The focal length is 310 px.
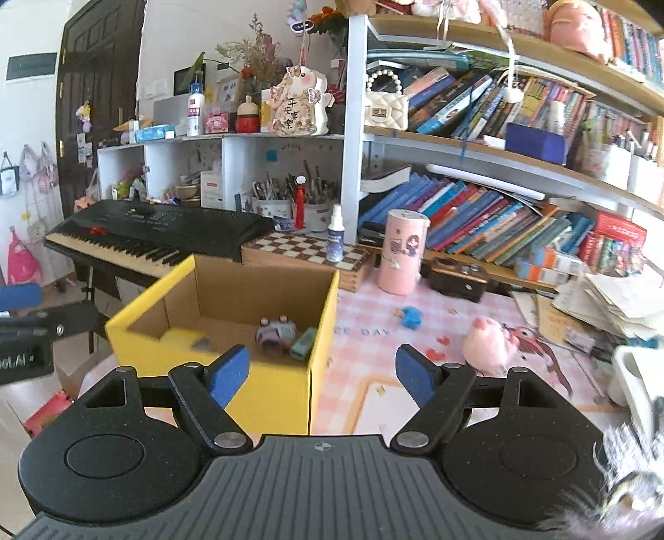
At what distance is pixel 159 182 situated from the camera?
107.4 cm

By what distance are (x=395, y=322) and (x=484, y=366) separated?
0.611 ft

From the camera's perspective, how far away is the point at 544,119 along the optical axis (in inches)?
20.66

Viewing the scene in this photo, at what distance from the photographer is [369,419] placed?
1.133ft

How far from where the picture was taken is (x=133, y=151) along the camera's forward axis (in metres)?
1.224

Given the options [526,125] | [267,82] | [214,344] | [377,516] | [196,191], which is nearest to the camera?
[377,516]

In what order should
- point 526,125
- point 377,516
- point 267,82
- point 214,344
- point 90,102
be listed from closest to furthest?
point 377,516, point 214,344, point 526,125, point 267,82, point 90,102

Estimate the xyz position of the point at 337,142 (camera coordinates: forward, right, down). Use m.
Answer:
(0.952, 0.057, -0.437)

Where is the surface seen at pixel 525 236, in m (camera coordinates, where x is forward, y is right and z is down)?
(0.655, 0.517, -0.098)

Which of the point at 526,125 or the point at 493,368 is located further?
the point at 526,125

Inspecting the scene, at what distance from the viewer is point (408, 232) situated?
57.5 cm

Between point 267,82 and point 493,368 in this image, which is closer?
point 493,368

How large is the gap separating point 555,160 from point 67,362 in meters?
2.152

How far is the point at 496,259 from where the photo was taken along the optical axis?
71.0cm

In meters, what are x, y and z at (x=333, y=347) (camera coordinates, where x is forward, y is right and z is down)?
(0.472, 0.021, 0.110)

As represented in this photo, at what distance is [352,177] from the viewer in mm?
691

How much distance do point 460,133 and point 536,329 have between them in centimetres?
47.8

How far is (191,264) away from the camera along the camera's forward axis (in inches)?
18.28

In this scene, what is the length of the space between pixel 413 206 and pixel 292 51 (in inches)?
25.57

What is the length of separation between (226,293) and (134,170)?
1.188m

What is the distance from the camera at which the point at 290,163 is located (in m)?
1.036

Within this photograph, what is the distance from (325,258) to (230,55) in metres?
0.760

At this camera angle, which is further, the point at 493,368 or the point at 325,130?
the point at 325,130
